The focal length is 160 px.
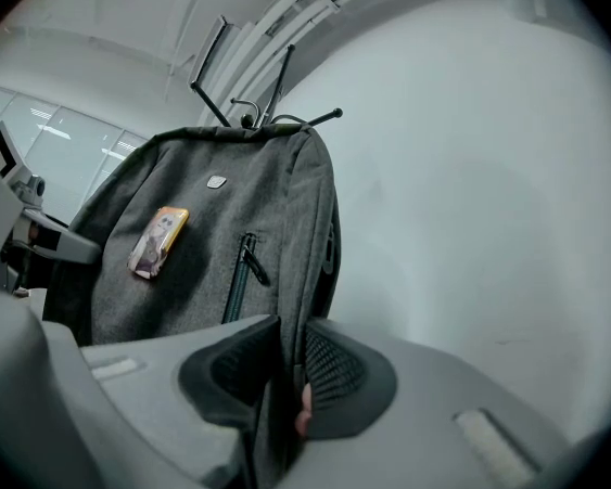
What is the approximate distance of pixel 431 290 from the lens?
0.795 ft

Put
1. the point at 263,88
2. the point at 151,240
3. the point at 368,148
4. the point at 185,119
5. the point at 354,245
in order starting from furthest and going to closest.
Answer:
the point at 185,119
the point at 263,88
the point at 368,148
the point at 354,245
the point at 151,240

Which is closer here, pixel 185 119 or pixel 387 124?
pixel 387 124

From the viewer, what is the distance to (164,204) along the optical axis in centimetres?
15.4

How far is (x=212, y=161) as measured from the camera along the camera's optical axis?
18.7 centimetres

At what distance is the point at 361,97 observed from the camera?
48.6 centimetres

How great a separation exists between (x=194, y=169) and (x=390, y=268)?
0.369 meters

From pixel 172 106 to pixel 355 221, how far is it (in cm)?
274.0

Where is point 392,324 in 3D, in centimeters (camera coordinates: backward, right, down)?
(-26.9, 16.0, 14.7)

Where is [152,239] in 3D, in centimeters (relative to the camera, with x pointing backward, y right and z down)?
(-12.9, -15.8, -0.4)

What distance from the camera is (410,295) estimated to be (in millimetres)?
264

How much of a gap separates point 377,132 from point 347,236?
1.075 ft

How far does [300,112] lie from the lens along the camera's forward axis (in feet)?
2.680

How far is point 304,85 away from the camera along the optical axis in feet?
3.107

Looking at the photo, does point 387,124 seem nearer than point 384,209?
No

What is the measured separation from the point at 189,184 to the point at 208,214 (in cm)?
6.8

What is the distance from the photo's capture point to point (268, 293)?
12.5 centimetres

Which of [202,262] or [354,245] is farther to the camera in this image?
[354,245]

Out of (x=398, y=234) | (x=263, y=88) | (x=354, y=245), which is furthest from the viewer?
(x=263, y=88)

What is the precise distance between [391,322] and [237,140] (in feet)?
1.307

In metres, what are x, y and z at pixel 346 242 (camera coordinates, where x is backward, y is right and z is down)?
(-0.388, 0.099, -0.005)

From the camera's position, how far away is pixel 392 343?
2.68 inches

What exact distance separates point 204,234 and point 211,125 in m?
2.310
